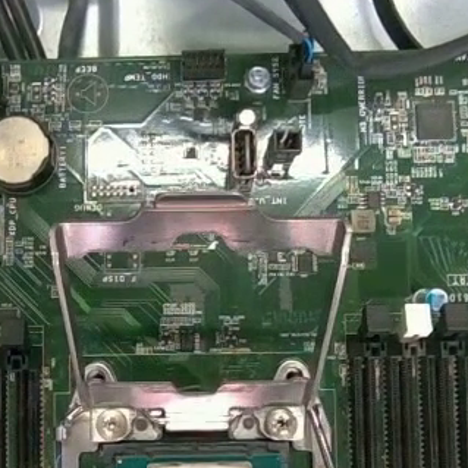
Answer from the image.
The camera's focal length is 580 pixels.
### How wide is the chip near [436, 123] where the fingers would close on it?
0.4 inches.

